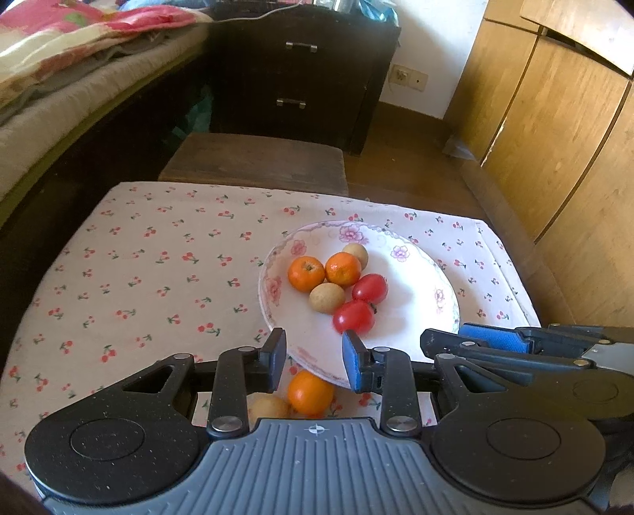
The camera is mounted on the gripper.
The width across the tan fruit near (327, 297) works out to 29 mm.
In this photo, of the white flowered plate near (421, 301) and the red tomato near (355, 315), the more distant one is the white flowered plate.
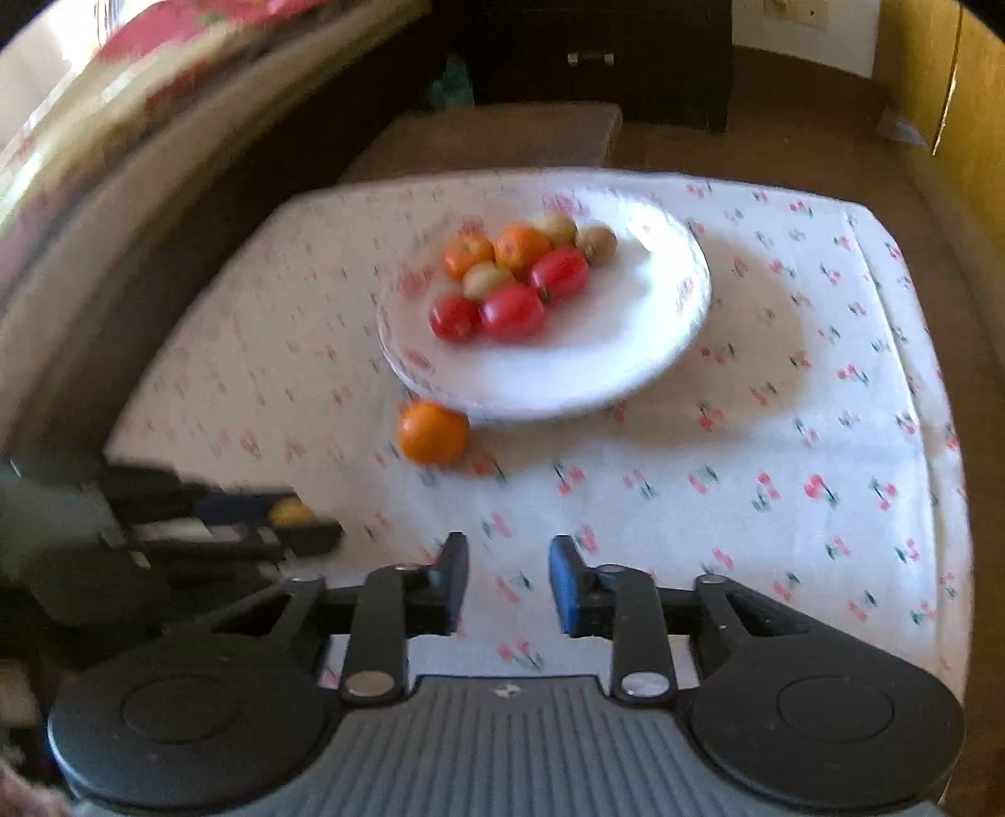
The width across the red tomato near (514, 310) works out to 32 mm.
